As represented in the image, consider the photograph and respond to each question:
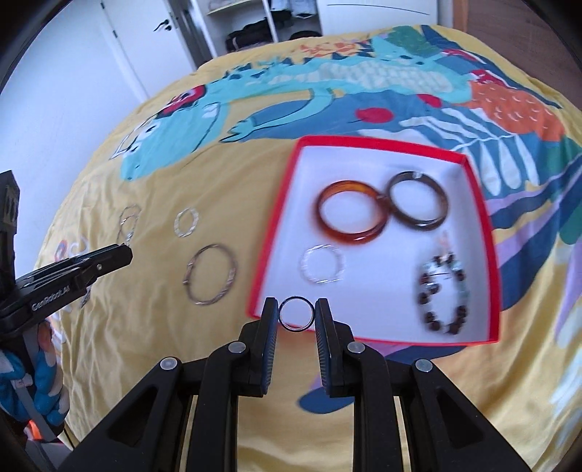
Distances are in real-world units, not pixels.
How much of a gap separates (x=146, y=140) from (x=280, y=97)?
14.65 inches

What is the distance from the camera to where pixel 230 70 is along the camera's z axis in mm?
556

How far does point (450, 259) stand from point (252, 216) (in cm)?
21.2

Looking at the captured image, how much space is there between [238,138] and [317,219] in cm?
21.5

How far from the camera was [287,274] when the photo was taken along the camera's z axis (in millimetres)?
207

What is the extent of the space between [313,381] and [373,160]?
240mm

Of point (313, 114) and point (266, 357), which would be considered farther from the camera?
point (313, 114)

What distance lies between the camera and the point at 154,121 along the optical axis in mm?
513

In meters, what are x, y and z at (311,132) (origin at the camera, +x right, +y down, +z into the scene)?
(0.023, -0.166, 0.293)

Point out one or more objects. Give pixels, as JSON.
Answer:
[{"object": "dark-rimmed ring", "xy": [297, 314]}, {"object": "blue glove", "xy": [43, 399]}]

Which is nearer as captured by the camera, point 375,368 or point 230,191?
point 375,368

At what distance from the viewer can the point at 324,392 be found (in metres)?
0.153

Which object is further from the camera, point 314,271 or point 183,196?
point 183,196

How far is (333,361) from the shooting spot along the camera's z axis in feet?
0.244

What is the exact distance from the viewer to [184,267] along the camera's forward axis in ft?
0.792

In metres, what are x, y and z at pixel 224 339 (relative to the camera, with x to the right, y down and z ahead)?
(-0.066, 0.085, 0.190)

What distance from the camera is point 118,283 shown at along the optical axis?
9.82 inches

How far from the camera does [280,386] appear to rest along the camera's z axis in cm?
16.1
